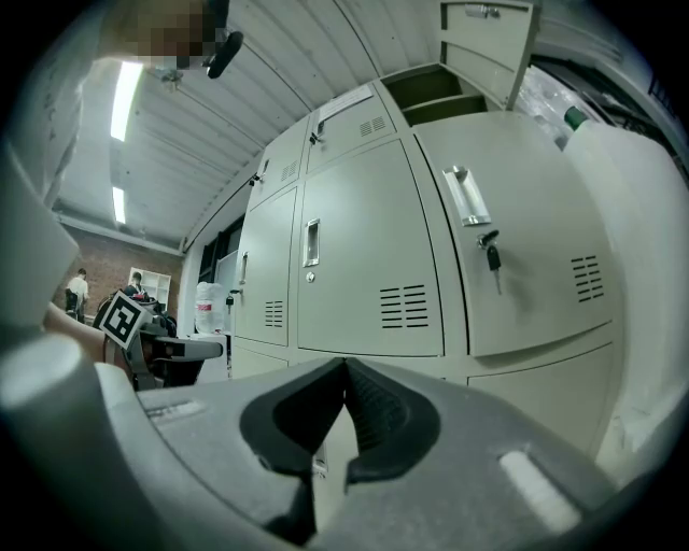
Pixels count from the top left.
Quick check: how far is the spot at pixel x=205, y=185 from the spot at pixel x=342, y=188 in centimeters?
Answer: 296.7 cm
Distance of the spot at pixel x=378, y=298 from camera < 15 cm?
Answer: no
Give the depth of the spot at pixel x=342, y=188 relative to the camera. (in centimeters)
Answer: 33.5 cm
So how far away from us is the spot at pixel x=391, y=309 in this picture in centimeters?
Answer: 23.9 cm
